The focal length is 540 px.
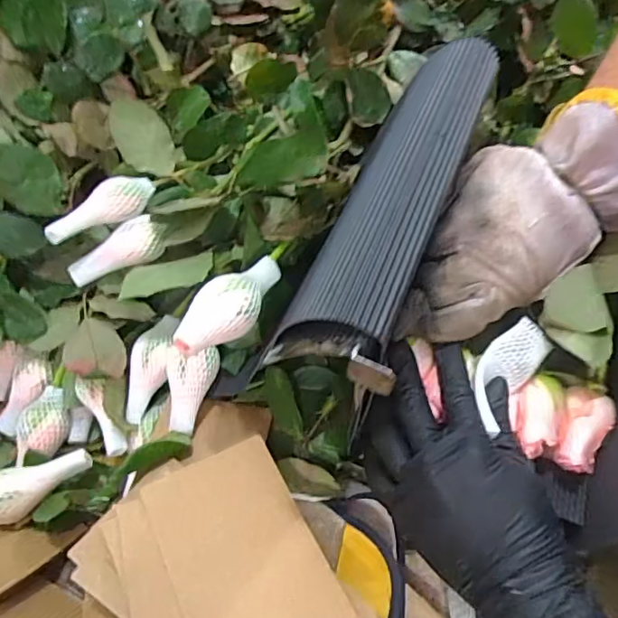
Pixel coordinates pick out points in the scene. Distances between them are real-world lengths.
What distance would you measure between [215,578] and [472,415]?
0.17 meters

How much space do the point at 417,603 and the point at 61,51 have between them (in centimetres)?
47.7

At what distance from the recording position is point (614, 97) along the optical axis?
305mm

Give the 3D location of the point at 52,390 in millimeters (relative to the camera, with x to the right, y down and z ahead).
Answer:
(-190, 61, 399)

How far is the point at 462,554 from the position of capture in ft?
0.91

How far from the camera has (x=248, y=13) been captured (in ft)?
1.78

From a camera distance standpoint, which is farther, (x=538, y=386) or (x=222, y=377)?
(x=222, y=377)

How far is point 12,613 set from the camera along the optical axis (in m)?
0.32

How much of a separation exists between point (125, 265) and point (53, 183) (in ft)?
0.24

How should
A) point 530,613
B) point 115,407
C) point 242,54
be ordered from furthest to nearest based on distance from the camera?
point 242,54
point 115,407
point 530,613

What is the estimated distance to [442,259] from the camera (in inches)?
13.20

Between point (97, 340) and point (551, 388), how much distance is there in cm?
30.6

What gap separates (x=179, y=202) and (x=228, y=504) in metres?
0.22

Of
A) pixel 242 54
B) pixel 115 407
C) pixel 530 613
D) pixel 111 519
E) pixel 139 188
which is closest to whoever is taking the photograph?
pixel 530 613

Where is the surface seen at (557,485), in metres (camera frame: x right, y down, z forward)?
(0.150, 0.107, 0.325)

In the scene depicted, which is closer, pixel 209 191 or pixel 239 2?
pixel 209 191

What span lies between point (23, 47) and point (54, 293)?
202 mm

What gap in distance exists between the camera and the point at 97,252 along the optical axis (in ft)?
1.31

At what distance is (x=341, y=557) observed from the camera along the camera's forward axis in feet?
1.04

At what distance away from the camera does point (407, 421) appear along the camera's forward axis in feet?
0.99

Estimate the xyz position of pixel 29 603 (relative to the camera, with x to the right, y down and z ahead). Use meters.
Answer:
(-0.174, 0.184, 0.335)

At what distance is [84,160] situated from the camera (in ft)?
1.45

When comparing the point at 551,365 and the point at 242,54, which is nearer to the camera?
the point at 551,365
